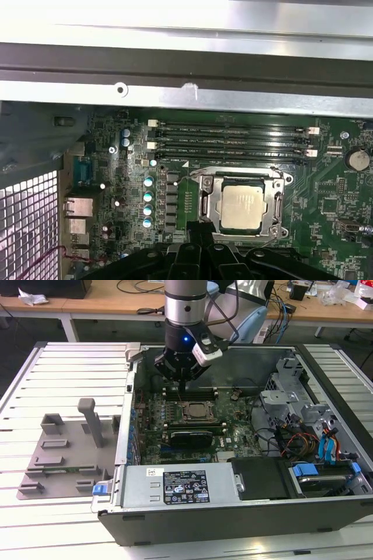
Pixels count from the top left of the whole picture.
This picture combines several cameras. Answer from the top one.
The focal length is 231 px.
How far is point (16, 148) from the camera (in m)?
0.116
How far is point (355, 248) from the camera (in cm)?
24.0
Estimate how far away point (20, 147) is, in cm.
11.8
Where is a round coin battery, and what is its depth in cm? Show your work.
Pixel: (357, 158)
Edge pixels: (348, 151), (366, 168)
Apparent span = sqrt((366 - 348)**2 + (168 - 151)**2) = 25 px
Physical span ~ 2.4 cm
Depth = focal length * physical span / apparent span = 231 * 2.4 / 25 = 22.2 cm
